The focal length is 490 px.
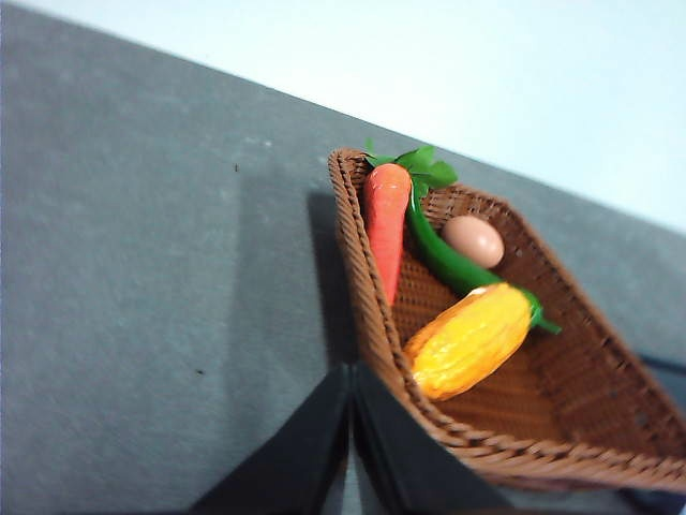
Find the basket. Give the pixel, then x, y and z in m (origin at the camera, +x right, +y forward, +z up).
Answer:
(599, 424), at (0.156, 0.308, -0.105)

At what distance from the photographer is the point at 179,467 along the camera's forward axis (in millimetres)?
217

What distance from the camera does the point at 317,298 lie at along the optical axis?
1.147ft

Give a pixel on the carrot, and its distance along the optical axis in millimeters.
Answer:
(386, 223), 369 millimeters

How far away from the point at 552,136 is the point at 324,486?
32.83 inches

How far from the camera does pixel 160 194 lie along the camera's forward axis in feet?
1.238

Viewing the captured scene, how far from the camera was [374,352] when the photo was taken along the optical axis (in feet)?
0.761

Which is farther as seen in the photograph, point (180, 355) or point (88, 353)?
point (180, 355)

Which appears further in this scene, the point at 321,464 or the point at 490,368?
the point at 490,368

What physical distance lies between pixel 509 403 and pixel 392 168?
0.667 ft

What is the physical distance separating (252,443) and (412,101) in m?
0.619

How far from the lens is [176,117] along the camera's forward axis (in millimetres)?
500

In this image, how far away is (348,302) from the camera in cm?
36.0

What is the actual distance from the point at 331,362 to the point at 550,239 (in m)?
0.440

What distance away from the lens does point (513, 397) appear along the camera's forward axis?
0.328 m

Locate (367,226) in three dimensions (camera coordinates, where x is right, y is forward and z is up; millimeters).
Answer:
(12, 374, 24)

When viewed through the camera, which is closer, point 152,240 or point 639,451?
point 639,451

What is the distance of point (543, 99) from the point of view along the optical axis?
0.767m

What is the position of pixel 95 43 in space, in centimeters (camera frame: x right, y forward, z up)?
(-30.1, 57.8, 25.4)
